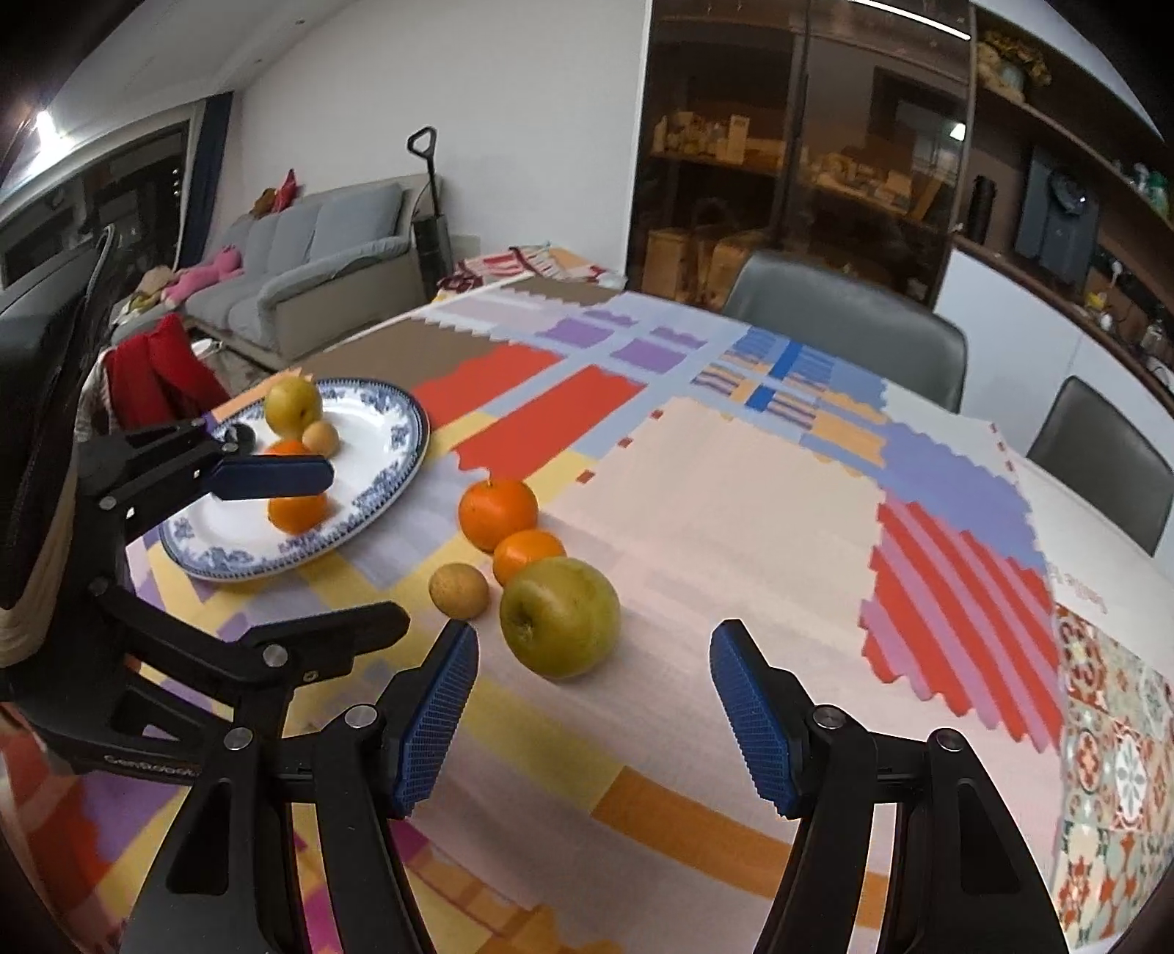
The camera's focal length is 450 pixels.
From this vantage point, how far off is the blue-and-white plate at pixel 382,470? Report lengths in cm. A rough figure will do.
26 centimetres
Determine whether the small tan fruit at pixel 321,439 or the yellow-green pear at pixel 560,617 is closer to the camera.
The yellow-green pear
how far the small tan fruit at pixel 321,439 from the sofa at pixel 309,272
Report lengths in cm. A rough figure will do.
168 centimetres
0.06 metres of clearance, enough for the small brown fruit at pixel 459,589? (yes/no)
Yes
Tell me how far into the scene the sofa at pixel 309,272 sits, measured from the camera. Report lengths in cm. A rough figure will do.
135 centimetres
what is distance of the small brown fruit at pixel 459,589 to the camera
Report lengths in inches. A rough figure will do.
7 inches
